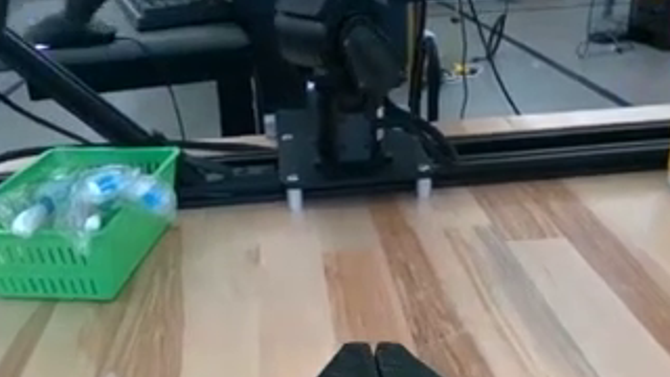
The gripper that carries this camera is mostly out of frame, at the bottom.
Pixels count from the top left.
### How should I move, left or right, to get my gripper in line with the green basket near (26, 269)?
Left

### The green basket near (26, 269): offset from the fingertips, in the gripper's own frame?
0.189 m to the left, 0.103 m down and 0.301 m forward

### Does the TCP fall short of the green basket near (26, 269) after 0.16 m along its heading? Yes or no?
Yes

